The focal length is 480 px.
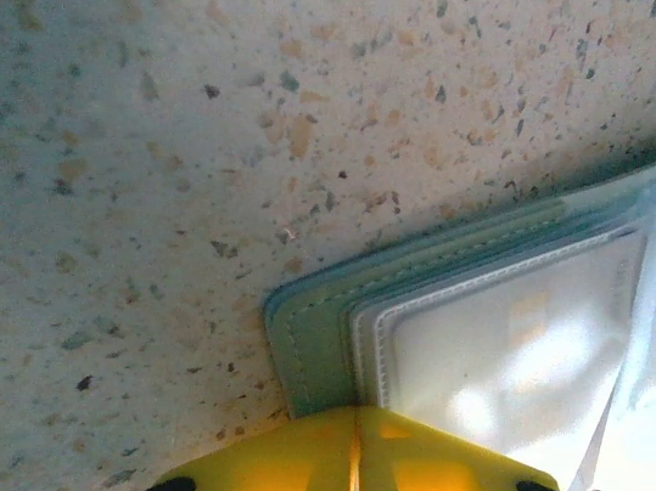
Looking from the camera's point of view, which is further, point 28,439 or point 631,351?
point 631,351

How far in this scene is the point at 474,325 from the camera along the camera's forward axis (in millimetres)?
89

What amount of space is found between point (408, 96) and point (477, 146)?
19mm

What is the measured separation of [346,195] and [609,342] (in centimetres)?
8.7

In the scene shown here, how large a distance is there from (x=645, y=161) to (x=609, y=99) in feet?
0.09

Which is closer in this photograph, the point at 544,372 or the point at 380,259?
the point at 380,259

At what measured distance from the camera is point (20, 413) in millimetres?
62

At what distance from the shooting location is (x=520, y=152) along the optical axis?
0.09 m

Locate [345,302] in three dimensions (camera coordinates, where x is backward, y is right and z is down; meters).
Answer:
(-0.079, 0.003, 0.009)

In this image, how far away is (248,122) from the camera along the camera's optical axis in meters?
0.06

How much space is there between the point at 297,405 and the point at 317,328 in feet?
0.05

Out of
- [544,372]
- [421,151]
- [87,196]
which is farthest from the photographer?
[544,372]

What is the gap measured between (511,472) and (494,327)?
34 millimetres

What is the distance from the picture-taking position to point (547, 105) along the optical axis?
8.6 cm

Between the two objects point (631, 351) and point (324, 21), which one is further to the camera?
point (631, 351)

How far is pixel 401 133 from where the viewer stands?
0.239 feet

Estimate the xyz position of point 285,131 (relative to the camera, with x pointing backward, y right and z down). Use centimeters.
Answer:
(-6.4, -0.6, -1.5)

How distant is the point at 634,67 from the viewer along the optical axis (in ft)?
0.31

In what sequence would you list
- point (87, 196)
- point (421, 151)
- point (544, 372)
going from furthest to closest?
point (544, 372) > point (421, 151) > point (87, 196)

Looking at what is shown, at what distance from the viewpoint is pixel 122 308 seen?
0.06 meters

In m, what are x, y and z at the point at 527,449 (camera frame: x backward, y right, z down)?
(-0.119, 0.052, 0.053)

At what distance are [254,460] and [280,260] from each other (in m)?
0.03

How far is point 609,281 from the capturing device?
0.347 ft
